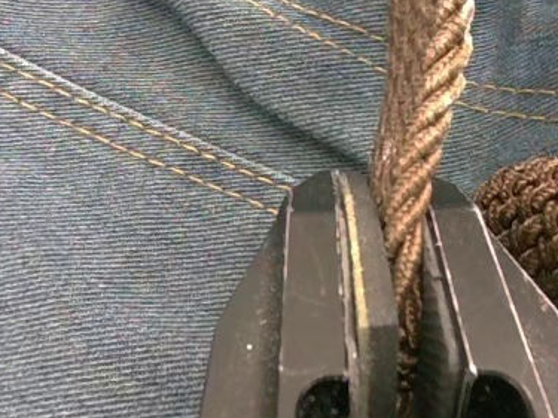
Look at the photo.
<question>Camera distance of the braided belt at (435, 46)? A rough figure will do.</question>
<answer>7 cm.</answer>
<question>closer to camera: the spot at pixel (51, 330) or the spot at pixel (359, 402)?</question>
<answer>The spot at pixel (359, 402).</answer>
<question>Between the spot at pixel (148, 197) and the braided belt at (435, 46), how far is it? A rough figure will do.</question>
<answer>6 cm.</answer>
